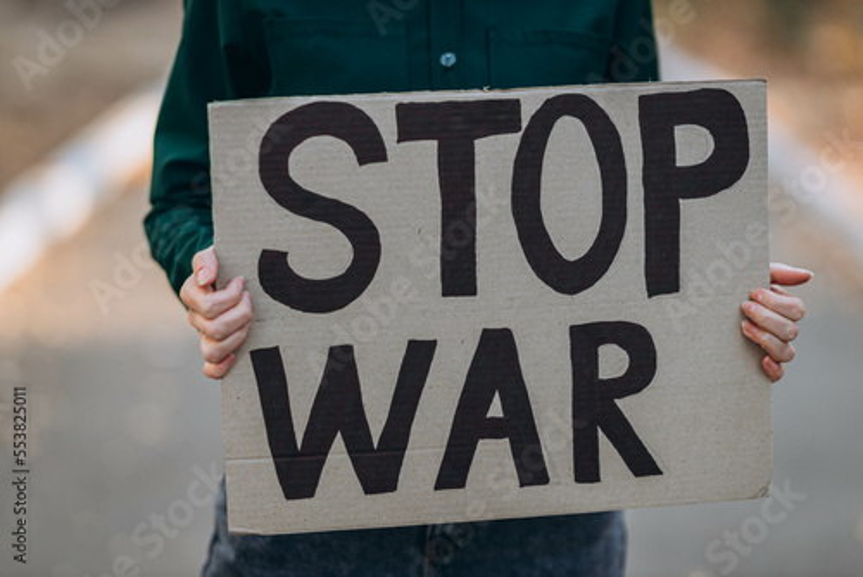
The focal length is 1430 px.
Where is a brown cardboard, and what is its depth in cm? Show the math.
Position in the image: (501, 310)
Edge pixels: (252, 325), (765, 278)
Apparent span = √((765 − 252)² + (325 − 278)²) = 515 px
Physical span ≈ 38.0 cm
Distance = focal length × physical span / apparent span = 1430 × 38.0 / 515 = 105.5 cm
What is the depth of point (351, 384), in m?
1.05
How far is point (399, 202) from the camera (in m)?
1.04
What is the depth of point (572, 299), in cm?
105.8
